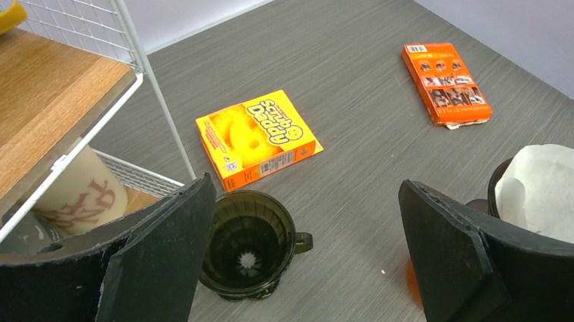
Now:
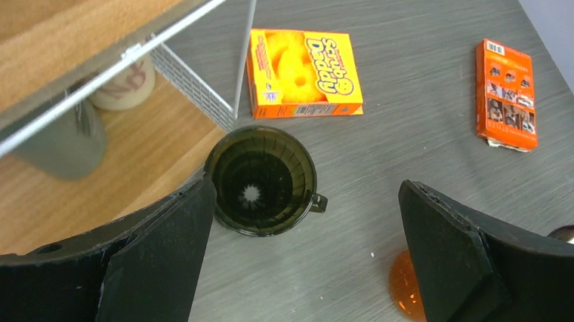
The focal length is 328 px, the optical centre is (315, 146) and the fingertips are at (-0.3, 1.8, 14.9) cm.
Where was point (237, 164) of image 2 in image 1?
[221, 238]
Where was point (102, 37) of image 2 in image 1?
[29, 159]
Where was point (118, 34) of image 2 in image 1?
[42, 152]
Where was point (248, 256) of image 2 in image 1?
[264, 320]
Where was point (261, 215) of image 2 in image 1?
[260, 275]
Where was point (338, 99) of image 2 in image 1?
[293, 145]
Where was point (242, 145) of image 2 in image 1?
[218, 218]
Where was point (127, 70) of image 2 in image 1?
[92, 192]
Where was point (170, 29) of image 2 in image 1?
[87, 135]
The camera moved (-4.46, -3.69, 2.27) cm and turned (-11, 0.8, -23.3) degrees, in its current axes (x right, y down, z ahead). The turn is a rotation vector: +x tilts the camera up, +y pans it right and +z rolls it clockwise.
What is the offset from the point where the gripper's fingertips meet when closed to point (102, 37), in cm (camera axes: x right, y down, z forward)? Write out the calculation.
Same point in image 1: (29, 159)
Lens distortion: small
With the camera's turn undone = (29, 159) rotated by (11, -0.8, 23.3) degrees = (40, -26)
Disparity in y = -26 - 37 = -63 px
Pixels from centre = -26 - 146 = -172 px
Depth = (focal length * move down - pixels from centre * move ahead) / disparity = (328 * (-3.69) - (-172) * 2.27) / (-63) = (-1210.32 - (-390.44)) / (-63) = -819.88 / (-63) = 13.0 cm
Right of the camera: about -8.6 cm
Down from the camera: about -4.4 cm
Offset = (right, down, depth) - fingertips = (-8.6, -4.4, 13.0) - (-0.3, 1.8, 14.9) = (-8.3, -6.2, -1.9) cm
Between the fingers? no
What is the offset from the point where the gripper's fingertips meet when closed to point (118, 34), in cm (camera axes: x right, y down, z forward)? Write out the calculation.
Same point in image 1: (42, 152)
Lens distortion: small
With the camera's turn undone = (42, 152) rotated by (11, -0.8, 23.3) degrees = (55, -27)
Disparity in x = 55 - 118 = -63 px
Pixels from centre = 55 - 315 = -260 px
Depth = (focal length * move right - pixels from centre * move ahead) / disparity = (328 * (-4.46) - (-260) * 2.27) / (-63) = (-1462.88 - (-590.2)) / (-63) = -872.68 / (-63) = 13.9 cm
Right of the camera = (x - centre x) * depth / focal length = (118 - 315) * 13.9 / 328 = -8.3 cm
Down from the camera = (y - centre y) * depth / focal length = (34 - 146) * 13.9 / 328 = -4.7 cm
Offset = (right, down, depth) - fingertips = (-8.3, -4.7, 13.9) - (-0.3, 1.8, 14.9) = (-8.0, -6.5, -1.0) cm
Between the fingers? no
